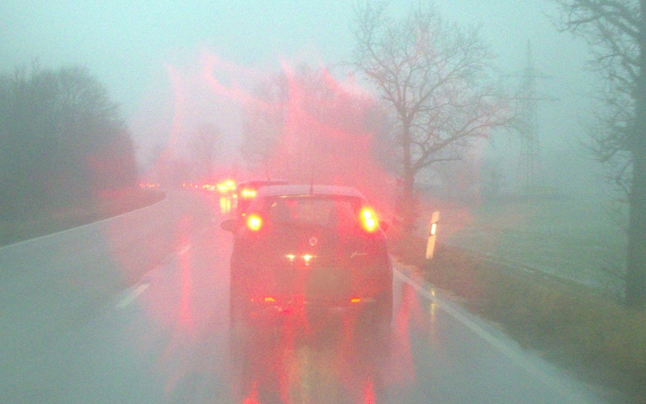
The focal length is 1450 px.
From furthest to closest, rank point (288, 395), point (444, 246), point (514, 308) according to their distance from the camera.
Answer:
1. point (444, 246)
2. point (514, 308)
3. point (288, 395)

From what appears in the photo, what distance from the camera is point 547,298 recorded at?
16728mm

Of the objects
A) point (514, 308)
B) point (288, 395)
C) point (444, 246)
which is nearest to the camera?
point (288, 395)

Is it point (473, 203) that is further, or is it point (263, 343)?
point (473, 203)

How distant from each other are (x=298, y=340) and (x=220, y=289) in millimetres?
885

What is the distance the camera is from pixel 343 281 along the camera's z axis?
1380 centimetres

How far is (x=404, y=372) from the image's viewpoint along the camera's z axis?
13710 millimetres

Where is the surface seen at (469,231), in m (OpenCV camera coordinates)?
(2.69, 0.54, 26.80)

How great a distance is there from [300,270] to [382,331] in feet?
3.16

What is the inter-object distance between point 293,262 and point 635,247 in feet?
47.5

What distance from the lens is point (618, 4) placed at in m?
27.8

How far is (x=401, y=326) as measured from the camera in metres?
13.8

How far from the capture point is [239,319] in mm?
13758

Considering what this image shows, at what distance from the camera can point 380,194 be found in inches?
544

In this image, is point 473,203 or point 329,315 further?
point 473,203

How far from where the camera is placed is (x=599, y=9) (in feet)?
89.9

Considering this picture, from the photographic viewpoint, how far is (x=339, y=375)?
45.2ft

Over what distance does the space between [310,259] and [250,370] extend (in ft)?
3.89

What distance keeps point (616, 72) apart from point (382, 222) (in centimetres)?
1455

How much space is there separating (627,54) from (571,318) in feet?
54.5

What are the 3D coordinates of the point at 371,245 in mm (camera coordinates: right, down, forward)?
(456, 407, 13772)

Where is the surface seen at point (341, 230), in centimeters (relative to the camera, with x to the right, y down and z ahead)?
(18, 27, 1381)

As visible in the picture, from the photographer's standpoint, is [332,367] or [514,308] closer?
[332,367]
